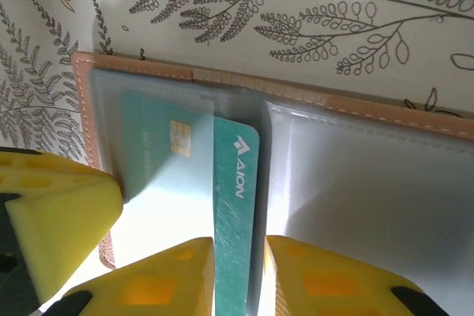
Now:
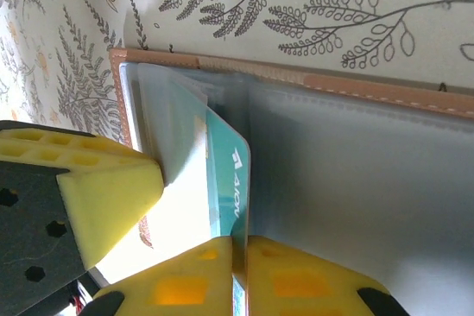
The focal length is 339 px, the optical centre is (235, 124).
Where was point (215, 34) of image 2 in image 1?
[197, 39]
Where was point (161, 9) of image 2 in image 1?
[131, 11]
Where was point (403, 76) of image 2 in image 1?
[397, 82]
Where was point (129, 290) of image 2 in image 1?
on the gripper
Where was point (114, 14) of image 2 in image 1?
[70, 14]
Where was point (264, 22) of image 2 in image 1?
[255, 28]
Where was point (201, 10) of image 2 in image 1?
[182, 14]
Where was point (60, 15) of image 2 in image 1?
out of view
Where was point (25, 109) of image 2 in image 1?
out of view
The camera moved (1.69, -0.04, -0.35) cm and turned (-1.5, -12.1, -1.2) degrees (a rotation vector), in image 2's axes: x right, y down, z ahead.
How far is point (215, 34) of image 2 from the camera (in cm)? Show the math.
In image 1: (197, 39)
Lens distortion: small
Without the rotation = (197, 39) rotated by (1.5, 12.1, 1.2) degrees = (271, 30)
Shift in x = 271 - 215 = 56 px
Pixels from centre = 271 - 235 = 36 px
Depth = (focal length × move right - pixels from centre × move ahead) / shift = (339 × 1.69 - 36 × (-0.35)) / 56 = (572.91 - (-12.6)) / 56 = 585.51 / 56 = 10.5 cm
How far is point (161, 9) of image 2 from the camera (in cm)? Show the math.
In image 1: (131, 11)
Lens distortion: small
Without the rotation = (131, 11) rotated by (1.5, 12.1, 1.2) degrees = (207, 4)
Shift in x = 207 - 161 = 46 px
Pixels from centre = 207 - 235 = -28 px
Depth = (focal length × move right - pixels from centre × move ahead) / shift = (339 × 1.69 - (-28) × (-0.35)) / 46 = (572.91 - 9.8) / 46 = 563.11 / 46 = 12.2 cm
